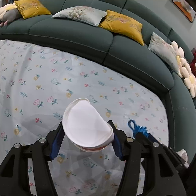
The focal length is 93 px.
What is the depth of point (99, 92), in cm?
22.4
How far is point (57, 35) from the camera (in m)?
0.548
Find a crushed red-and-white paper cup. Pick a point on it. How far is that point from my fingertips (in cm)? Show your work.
Where the fingertips would meet: pixel (85, 122), depth ~ 13.1 cm
Crushed red-and-white paper cup: pixel (87, 128), depth ~ 7.7 cm
Forward = object depth - fingertip depth = 7.7 - 13.1 = -5.4 cm
Right of the fingertips ~ 0.1 cm
Down from the fingertips ~ -0.9 cm
Straight-line distance = sqrt(forward**2 + right**2 + down**2) = sqrt((-5.4)**2 + 0.1**2 + (-0.9)**2) = 5.5 cm
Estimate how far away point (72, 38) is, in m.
0.554
